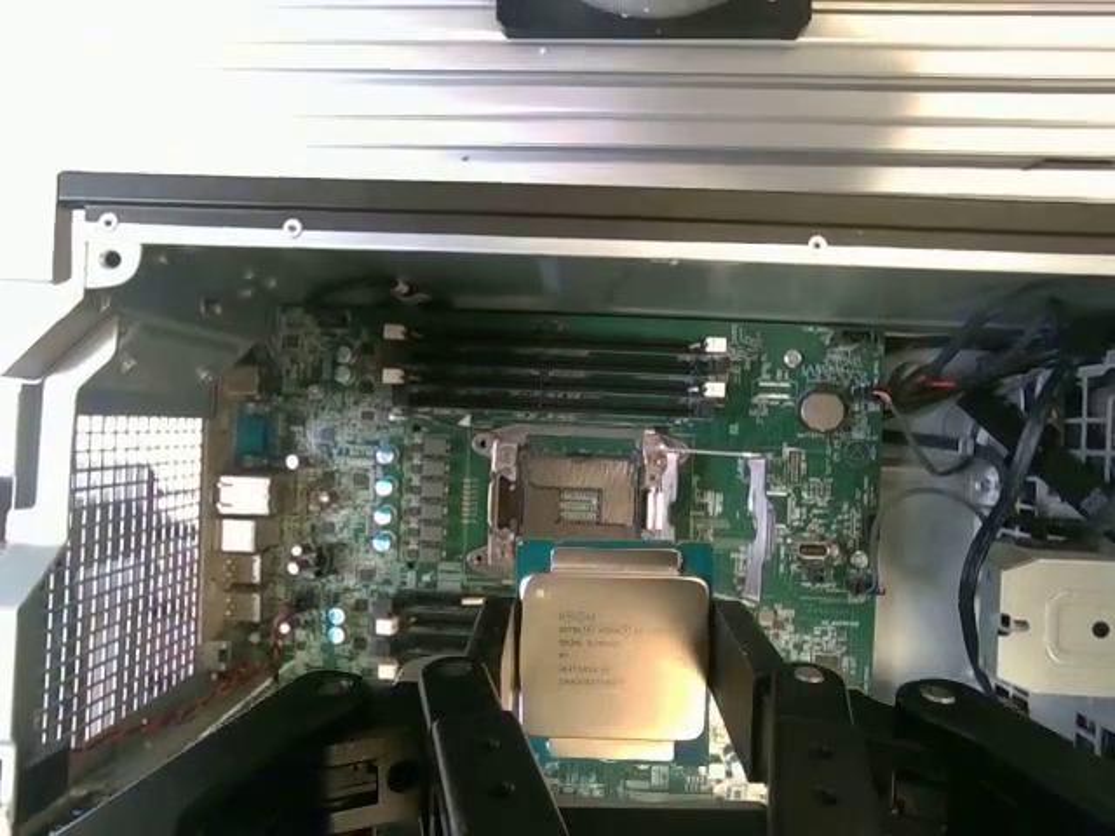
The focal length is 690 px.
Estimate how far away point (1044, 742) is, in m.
0.09
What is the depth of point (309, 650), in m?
0.33
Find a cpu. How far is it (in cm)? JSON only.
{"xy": [614, 657], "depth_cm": 14.0}
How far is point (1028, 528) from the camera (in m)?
0.29
